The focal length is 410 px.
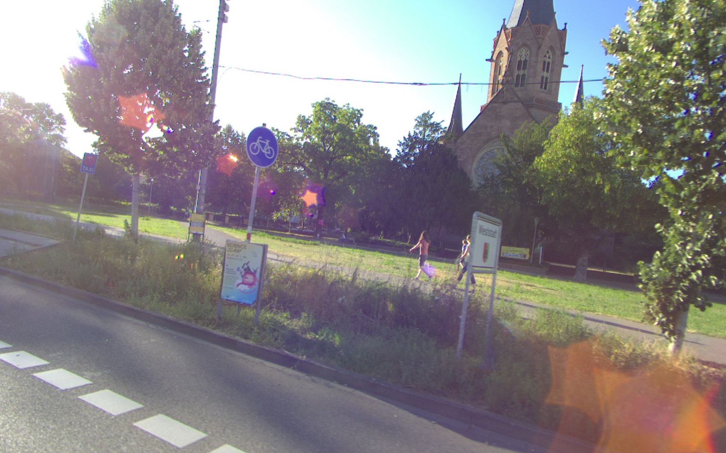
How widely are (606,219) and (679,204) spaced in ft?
92.6

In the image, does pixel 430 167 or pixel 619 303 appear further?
pixel 430 167

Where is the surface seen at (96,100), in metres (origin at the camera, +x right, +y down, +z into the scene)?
(-7.39, -3.35, 11.30)

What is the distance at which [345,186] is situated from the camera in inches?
2002

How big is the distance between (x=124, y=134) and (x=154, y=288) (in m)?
6.42

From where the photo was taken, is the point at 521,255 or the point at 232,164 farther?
the point at 232,164

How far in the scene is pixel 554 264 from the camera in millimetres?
46423

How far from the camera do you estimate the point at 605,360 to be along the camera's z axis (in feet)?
19.2

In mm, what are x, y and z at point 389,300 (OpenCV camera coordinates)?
(440, 1202, 6921)

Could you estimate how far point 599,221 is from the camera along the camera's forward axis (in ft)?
103

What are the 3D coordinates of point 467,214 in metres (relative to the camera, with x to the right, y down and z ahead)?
(11.07, -1.22, 44.27)

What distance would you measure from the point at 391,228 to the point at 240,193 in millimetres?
22009

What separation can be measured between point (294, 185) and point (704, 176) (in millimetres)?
45593

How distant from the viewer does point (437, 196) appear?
136ft

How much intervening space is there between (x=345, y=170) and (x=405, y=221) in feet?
34.2

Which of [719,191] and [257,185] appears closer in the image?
[719,191]

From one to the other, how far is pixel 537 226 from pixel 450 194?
8.73 metres

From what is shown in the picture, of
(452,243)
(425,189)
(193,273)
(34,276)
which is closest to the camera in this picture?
(34,276)

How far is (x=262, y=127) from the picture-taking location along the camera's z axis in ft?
20.4

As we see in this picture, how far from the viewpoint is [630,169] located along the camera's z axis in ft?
23.5

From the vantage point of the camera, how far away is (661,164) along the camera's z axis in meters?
6.99

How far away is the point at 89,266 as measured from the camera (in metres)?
8.52

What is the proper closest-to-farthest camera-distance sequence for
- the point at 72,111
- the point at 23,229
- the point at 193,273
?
the point at 193,273, the point at 72,111, the point at 23,229
